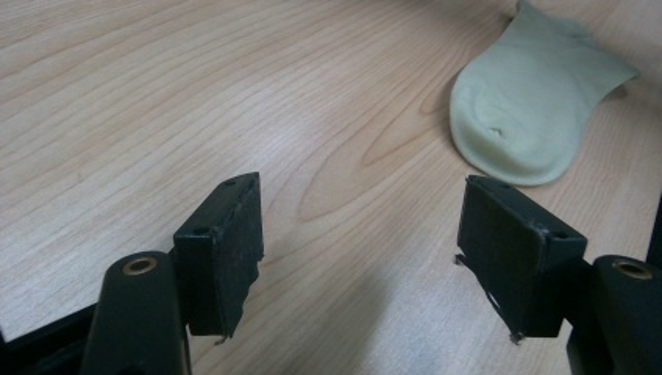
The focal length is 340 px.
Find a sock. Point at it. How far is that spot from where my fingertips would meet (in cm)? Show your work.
Where the fingertips would meet: pixel (361, 207), depth ≈ 11.2 cm
Sock: pixel (530, 89), depth ≈ 20.2 cm
Ahead = object depth - fingertip depth = 20.2 - 11.2 = 9.0 cm
Right of the fingertips ≈ 11.0 cm
Down from the fingertips ≈ -6.5 cm
Distance = √(ahead² + right² + down²) = √(9.0² + 11.0² + (-6.5)²) = 15.6 cm
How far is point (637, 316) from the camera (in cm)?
5.0
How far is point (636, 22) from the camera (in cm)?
30.9
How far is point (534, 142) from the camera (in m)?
0.177
